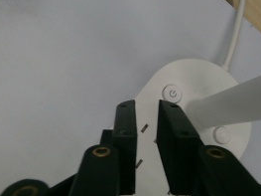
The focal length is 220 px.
the round power button located at (172, 92) observed depth (m):
0.184
the point at (151, 89) observed depth (m):
0.182
the point at (6, 96) observed depth (m):
0.183
the point at (52, 64) observed depth (m):
0.196
the point at (66, 33) observed depth (m):
0.204
the point at (259, 3) observed depth (m):
0.260
range to the point at (18, 144) (m):
0.177
